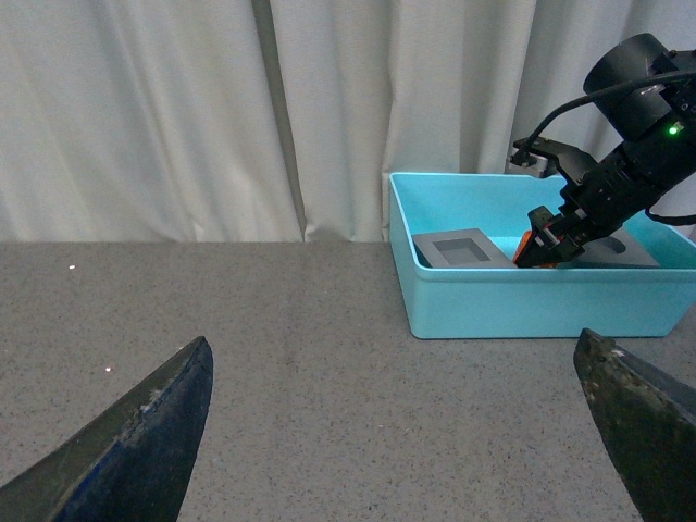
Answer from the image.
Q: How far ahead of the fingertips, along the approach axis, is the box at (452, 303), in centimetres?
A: 29.0 centimetres.
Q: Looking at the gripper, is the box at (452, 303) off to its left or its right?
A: The box at (452, 303)? right.
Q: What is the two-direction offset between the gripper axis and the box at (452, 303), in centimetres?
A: Go 9.9 centimetres right and 18.9 centimetres down.
